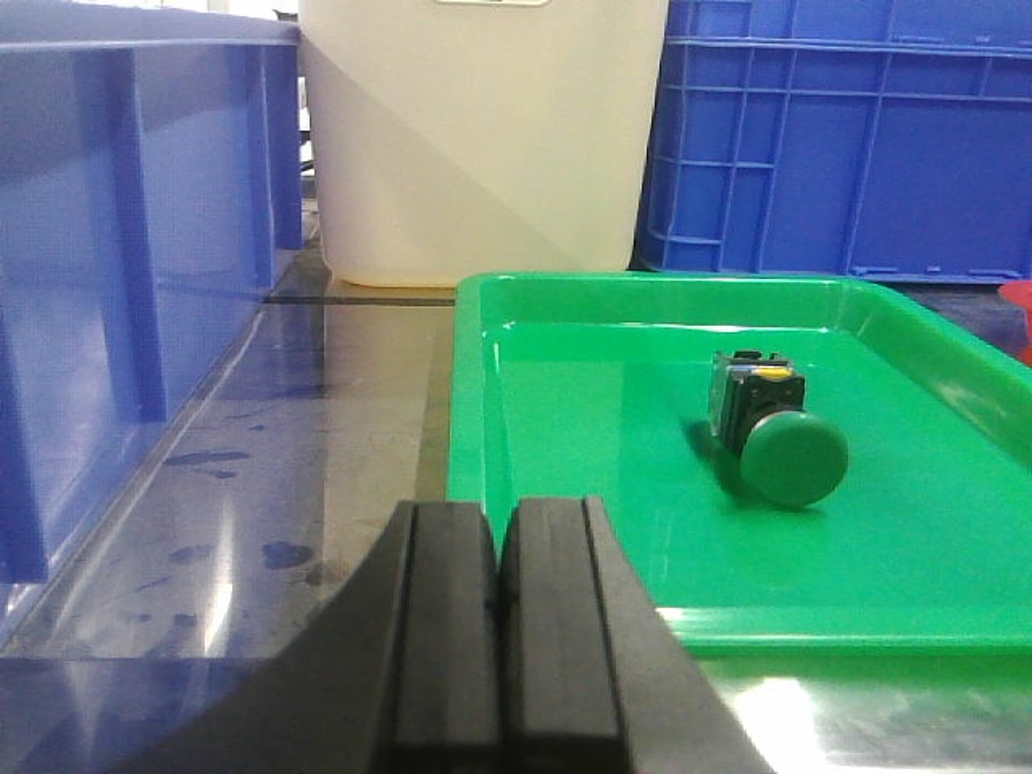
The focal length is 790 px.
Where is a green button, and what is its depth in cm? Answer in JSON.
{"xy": [797, 452], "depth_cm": 28.5}
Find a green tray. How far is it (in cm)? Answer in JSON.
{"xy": [582, 386], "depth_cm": 40.3}
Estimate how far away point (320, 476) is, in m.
0.316
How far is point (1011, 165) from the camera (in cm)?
56.3
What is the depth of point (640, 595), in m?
0.088
